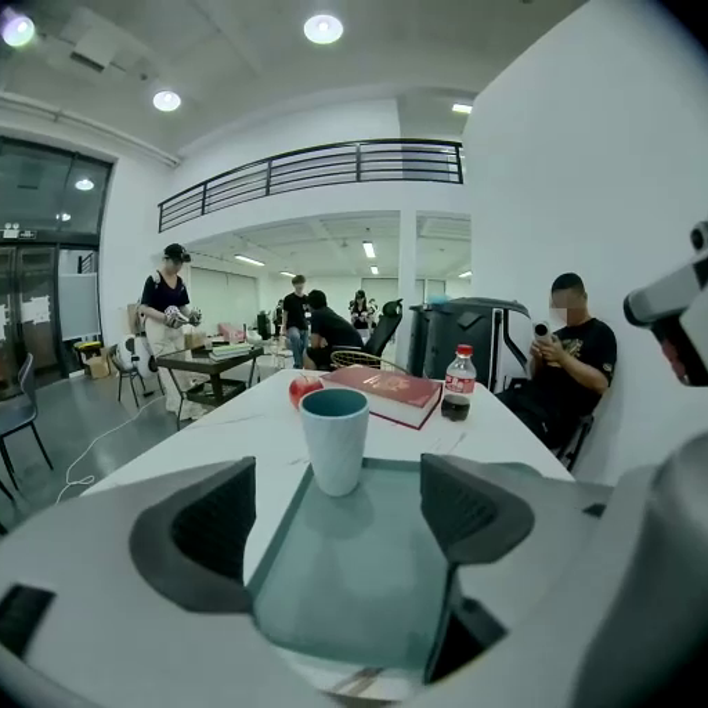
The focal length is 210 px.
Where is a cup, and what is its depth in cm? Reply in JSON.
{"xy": [336, 437], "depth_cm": 20.3}
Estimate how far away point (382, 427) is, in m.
0.404
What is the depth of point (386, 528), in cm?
18.6
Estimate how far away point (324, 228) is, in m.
3.546
